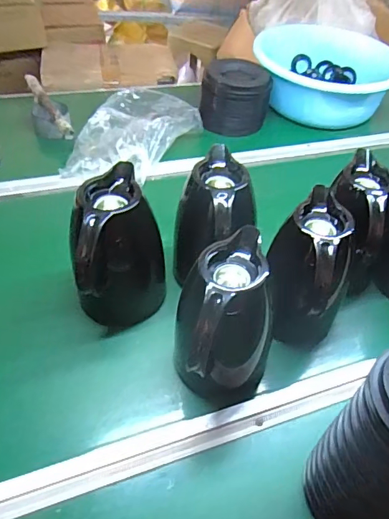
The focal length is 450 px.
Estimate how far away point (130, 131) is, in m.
0.888
